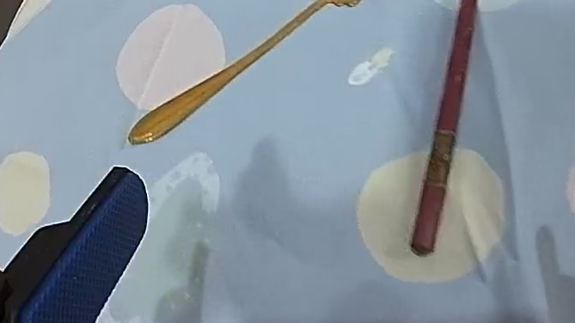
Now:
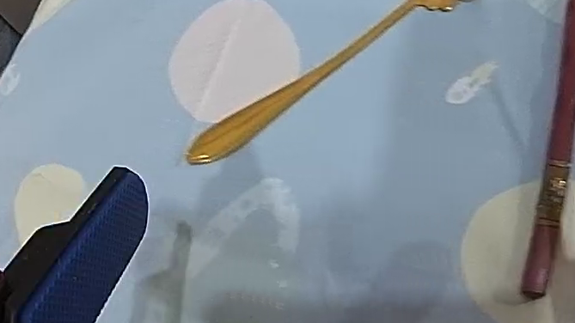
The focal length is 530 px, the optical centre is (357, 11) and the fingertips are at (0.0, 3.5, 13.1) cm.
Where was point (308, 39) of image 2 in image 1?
[232, 36]
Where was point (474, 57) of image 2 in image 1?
[373, 44]
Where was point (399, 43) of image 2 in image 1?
[309, 35]
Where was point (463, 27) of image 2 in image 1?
[366, 18]
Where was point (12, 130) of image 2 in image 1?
out of view
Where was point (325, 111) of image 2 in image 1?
[244, 95]
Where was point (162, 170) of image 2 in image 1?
[110, 150]
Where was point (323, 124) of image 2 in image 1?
[242, 106]
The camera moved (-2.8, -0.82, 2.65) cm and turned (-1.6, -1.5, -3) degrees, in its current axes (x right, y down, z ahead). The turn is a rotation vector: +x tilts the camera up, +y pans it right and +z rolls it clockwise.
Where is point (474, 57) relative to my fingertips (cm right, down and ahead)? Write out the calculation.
In image 1: (373, 44)
Lens distortion: small
With the camera's turn undone = (373, 44) rotated by (1.6, 1.5, 3) degrees = (386, 30)
Shift in x = 386 - 474 = -88 px
Pixels from centre = 386 - 357 = 29 px
Depth = (focal length * move right - pixels from centre * move ahead) / shift = (530 * (-2.8) - 29 * 2.65) / (-88) = (-1484 - 76.85) / (-88) = -1560.85 / (-88) = 17.7 cm
Right of the camera = (x - centre x) * depth / focal length = (474 - 357) * 17.7 / 530 = 3.9 cm
Down from the camera = (y - centre y) * depth / focal length = (57 - 11) * 17.7 / 530 = 1.5 cm
From the fingertips = (right, down, depth) - fingertips = (3.9, 1.5, 17.7) - (0.0, 3.5, 13.1) = (3.9, -2.0, 4.6) cm
Between the fingers? no
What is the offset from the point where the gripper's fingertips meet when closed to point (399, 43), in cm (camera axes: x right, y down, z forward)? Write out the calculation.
In image 1: (309, 35)
Lens distortion: small
With the camera's turn undone = (309, 35) rotated by (1.6, 1.5, 3) degrees = (322, 18)
Shift in x = 322 - 399 = -77 px
Pixels from centre = 322 - 357 = -35 px
Depth = (focal length * move right - pixels from centre * move ahead) / shift = (530 * (-2.8) - (-35) * 2.65) / (-77) = (-1484 - (-92.75)) / (-77) = -1391.25 / (-77) = 18.1 cm
Right of the camera = (x - centre x) * depth / focal length = (399 - 357) * 18.1 / 530 = 1.4 cm
Down from the camera = (y - centre y) * depth / focal length = (43 - 11) * 18.1 / 530 = 1.1 cm
From the fingertips = (right, down, depth) - fingertips = (1.4, 1.1, 18.1) - (0.0, 3.5, 13.1) = (1.4, -2.4, 5.0) cm
Between the fingers? no
